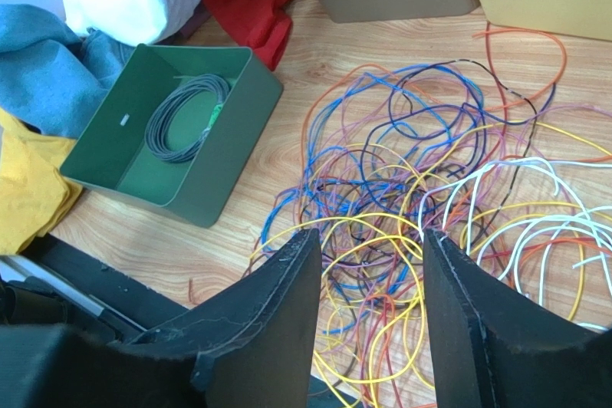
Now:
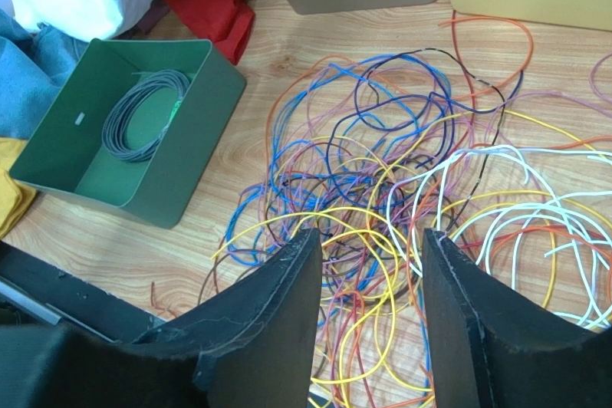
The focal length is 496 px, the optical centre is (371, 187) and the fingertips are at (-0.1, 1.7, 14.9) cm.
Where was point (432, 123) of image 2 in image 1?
[464, 133]
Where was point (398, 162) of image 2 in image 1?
[430, 170]
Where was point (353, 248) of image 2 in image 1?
[384, 252]
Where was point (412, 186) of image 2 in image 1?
[444, 195]
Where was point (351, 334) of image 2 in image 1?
[381, 336]
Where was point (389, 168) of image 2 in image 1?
[422, 176]
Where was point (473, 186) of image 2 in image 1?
[504, 197]
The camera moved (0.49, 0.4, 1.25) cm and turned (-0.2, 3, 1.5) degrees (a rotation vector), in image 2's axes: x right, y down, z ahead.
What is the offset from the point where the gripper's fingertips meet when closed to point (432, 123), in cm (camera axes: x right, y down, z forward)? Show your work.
Same point in image 1: (464, 133)
Lens distortion: small
With the camera's turn undone = (464, 133) rotated by (0.2, -3, -1.5) degrees = (436, 130)
Parallax in y = 130 − 123 = 7 px, too small to triangulate
Depth by eye ≈ 39.5 cm
Right of the camera = (x − centre x) × depth / focal length = (432 − 371) × 39.5 / 496 = 4.9 cm
Down from the camera = (y − centre y) × depth / focal length = (123 − 187) × 39.5 / 496 = -5.1 cm
Offset = (right, down, depth) − fingertips = (4.9, -5.1, 39.5) − (-0.1, 1.7, 14.9) = (5.0, -6.8, 24.6) cm
Between the fingers? no
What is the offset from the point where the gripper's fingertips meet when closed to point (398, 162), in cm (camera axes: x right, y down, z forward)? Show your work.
Same point in image 1: (430, 170)
Lens distortion: small
With the camera's turn undone = (430, 170) rotated by (0.2, -3, -1.5) degrees = (403, 167)
Parallax in x = 403 − 398 = 5 px, too small to triangulate
Depth by eye ≈ 39.4 cm
Right of the camera = (x − centre x) × depth / focal length = (398 − 371) × 39.4 / 496 = 2.1 cm
Down from the camera = (y − centre y) × depth / focal length = (162 − 187) × 39.4 / 496 = -2.0 cm
Offset = (right, down, depth) − fingertips = (2.1, -2.0, 39.4) − (-0.1, 1.7, 14.9) = (2.2, -3.7, 24.5) cm
Between the fingers? no
